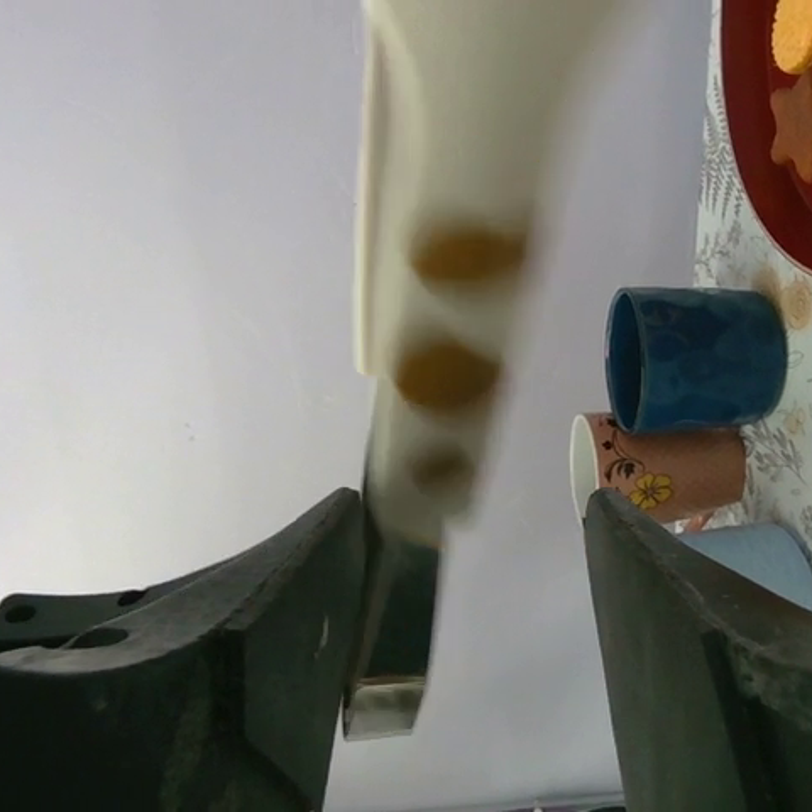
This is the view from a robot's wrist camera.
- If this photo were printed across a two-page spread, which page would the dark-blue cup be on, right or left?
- right
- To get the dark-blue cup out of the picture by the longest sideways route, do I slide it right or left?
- left
